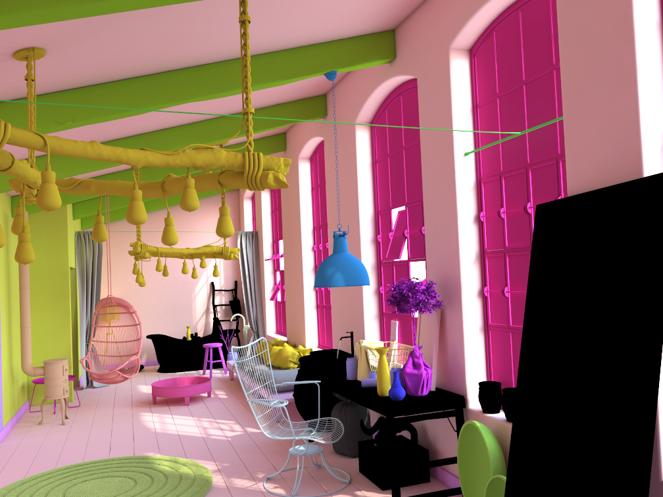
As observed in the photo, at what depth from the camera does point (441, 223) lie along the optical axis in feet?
16.0

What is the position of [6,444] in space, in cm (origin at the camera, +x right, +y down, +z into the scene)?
(-377, 227, 673)

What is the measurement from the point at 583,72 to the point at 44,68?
3.53 meters

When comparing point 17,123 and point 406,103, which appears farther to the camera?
point 406,103

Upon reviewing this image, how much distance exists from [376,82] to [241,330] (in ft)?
27.6

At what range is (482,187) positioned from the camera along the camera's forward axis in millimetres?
4666

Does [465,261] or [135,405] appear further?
[135,405]

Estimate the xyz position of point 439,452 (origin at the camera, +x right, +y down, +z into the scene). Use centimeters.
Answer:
(93, 176, 502)

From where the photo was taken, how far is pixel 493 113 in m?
4.53

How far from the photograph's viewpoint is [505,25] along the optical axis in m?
4.36

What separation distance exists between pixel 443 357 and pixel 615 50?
2.72m

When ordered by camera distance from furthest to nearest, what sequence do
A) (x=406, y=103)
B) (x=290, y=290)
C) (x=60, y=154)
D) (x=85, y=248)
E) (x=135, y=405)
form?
(x=85, y=248) → (x=290, y=290) → (x=135, y=405) → (x=406, y=103) → (x=60, y=154)

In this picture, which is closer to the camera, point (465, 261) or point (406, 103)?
point (465, 261)

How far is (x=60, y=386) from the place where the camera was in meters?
7.63

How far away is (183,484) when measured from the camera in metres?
5.01

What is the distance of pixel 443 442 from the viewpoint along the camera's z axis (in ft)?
16.2

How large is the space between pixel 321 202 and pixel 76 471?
469cm

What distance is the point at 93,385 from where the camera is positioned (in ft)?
33.6

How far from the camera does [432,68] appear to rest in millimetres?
4957

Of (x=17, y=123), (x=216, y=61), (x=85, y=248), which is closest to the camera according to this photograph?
(x=17, y=123)

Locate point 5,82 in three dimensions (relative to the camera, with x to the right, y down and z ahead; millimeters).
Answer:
(-2295, -1169, 4116)

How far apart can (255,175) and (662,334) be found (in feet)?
6.80

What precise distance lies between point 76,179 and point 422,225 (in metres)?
3.15
